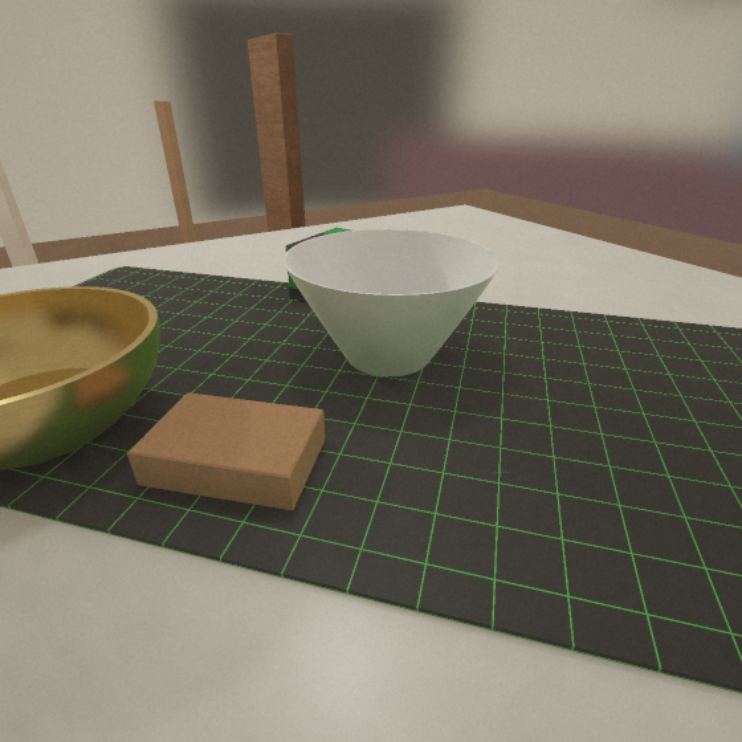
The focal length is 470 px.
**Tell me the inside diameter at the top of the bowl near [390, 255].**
12.5 centimetres.

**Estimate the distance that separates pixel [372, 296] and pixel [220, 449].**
10.0 centimetres.

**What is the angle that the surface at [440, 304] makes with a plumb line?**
26°.

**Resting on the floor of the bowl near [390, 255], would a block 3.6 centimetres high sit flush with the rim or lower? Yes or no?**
Yes.

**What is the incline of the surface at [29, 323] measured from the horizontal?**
70°.

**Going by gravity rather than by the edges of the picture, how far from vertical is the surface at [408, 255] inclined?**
27°.

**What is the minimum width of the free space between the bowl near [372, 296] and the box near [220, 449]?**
5.1 centimetres.

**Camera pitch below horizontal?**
31°.

